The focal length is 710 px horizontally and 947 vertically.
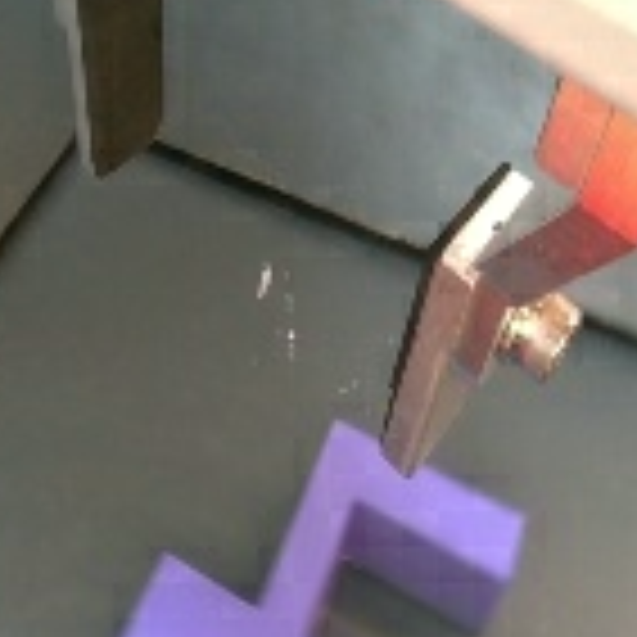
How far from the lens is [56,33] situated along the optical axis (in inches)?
14.35

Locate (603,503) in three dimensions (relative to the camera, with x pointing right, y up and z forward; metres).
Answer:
(0.108, -0.054, 0.287)

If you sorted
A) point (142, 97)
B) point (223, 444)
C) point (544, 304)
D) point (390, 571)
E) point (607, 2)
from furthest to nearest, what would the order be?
point (223, 444), point (390, 571), point (142, 97), point (544, 304), point (607, 2)

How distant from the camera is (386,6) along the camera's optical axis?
343 millimetres

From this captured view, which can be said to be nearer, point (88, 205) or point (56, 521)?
point (56, 521)

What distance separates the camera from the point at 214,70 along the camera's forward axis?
0.360 m

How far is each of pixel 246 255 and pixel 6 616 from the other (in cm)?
16.6

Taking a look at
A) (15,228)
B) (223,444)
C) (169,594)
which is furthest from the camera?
(15,228)

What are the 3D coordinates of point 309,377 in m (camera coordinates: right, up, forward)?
(-0.004, -0.019, 0.304)

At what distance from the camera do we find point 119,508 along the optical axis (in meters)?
0.260

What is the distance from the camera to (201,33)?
36.1 centimetres

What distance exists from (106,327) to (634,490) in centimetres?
22.1

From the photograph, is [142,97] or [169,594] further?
[169,594]

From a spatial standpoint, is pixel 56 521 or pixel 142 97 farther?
pixel 56 521

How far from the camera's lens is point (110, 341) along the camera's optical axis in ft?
0.994

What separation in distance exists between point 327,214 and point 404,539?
0.504 ft

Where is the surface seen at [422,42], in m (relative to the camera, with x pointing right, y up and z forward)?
(0.045, 0.093, 0.341)

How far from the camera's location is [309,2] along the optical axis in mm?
351

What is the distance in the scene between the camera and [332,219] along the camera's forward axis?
0.358 meters

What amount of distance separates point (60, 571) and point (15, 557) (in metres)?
0.018

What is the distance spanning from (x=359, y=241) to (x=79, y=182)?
0.143m

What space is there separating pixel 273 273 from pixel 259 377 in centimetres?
4.8

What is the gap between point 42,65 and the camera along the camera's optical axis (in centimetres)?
35.5
